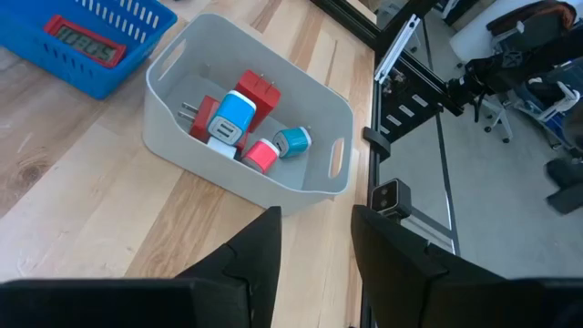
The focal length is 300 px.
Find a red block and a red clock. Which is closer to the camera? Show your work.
Red block: at (258, 89), depth ~ 31.3 cm
Red clock: at (89, 44), depth ~ 28.2 cm
Depths: 28.2 < 31.3
Closer to the camera: red clock
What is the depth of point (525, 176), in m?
3.44
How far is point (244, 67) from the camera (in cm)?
33.5
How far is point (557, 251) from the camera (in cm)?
290.4
